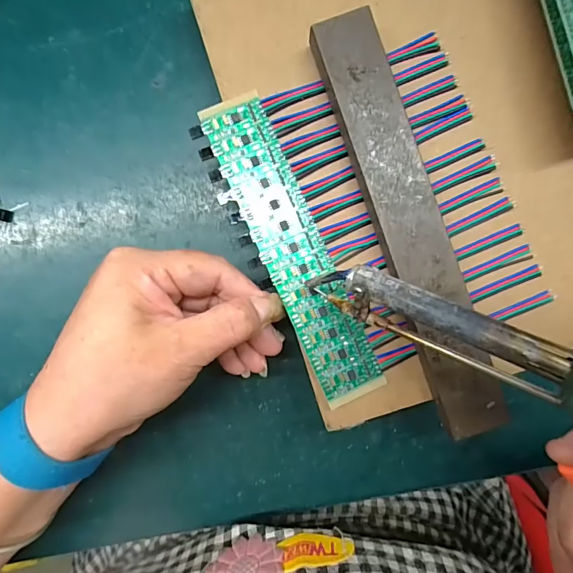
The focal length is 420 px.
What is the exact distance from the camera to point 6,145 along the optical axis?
0.253 m

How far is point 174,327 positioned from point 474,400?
14.6 centimetres

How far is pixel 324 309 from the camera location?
0.216 m

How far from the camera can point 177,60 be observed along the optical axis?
25.1 centimetres

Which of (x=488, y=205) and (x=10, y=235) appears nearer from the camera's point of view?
(x=488, y=205)

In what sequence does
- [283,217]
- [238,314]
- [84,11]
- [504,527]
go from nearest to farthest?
[238,314] < [283,217] < [84,11] < [504,527]

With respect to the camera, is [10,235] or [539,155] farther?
[10,235]

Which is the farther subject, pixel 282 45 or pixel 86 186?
pixel 86 186

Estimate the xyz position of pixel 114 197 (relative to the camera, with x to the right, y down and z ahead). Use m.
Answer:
(-0.104, -0.054, 0.253)

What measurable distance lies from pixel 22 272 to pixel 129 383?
135 mm

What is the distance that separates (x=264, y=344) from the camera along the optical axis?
0.221m

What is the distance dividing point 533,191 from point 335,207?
10.2 centimetres

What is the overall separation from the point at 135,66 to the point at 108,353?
179mm

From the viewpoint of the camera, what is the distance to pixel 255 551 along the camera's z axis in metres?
0.209

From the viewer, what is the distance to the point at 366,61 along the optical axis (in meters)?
0.199

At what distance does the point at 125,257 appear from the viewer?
18.9 cm

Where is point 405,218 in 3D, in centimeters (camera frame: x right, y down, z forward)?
(5.7, -3.3, 20.0)

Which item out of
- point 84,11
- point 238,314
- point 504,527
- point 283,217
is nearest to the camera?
point 238,314

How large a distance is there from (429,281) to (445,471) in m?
0.132

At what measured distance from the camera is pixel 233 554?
0.211 m

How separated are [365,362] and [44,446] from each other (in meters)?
0.150

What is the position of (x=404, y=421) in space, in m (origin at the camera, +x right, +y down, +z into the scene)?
(0.072, 0.083, 0.256)

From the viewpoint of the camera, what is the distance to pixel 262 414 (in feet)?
0.839
